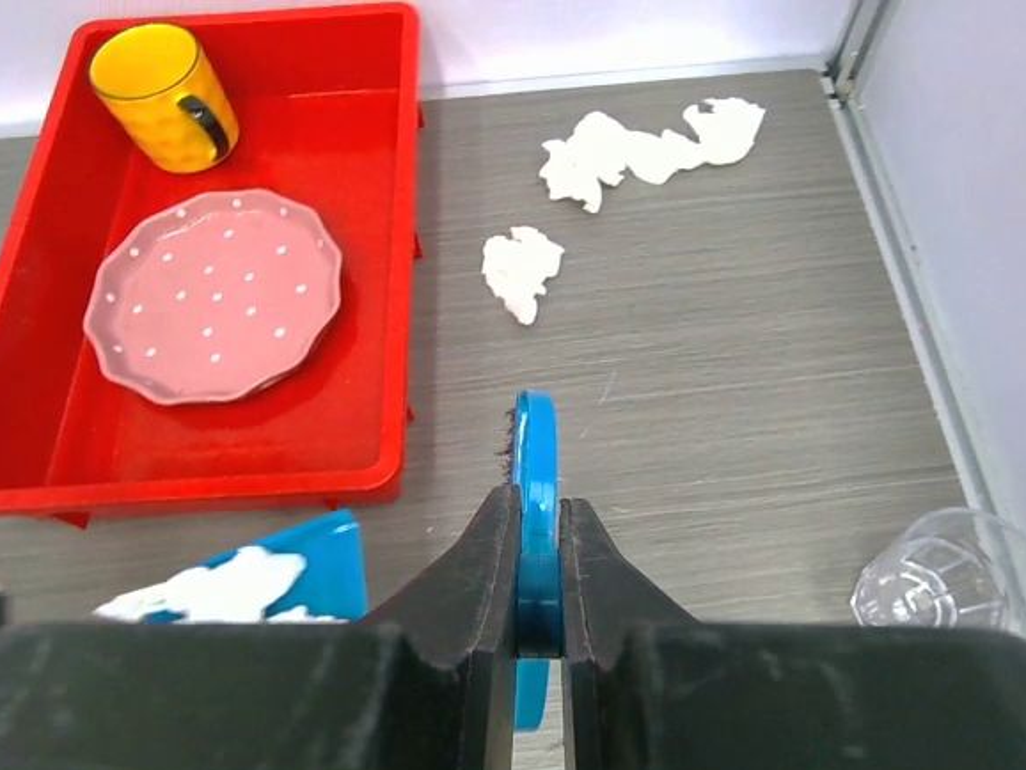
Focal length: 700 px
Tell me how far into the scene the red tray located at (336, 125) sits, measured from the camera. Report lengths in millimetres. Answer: About 623 mm.
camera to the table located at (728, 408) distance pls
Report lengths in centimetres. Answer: About 51 cm.
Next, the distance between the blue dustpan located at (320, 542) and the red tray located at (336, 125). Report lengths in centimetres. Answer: About 44 cm.
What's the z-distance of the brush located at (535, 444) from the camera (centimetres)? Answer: About 13 cm.
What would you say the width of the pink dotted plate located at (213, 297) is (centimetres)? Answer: About 19 cm.
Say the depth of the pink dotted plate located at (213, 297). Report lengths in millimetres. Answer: About 541 mm.
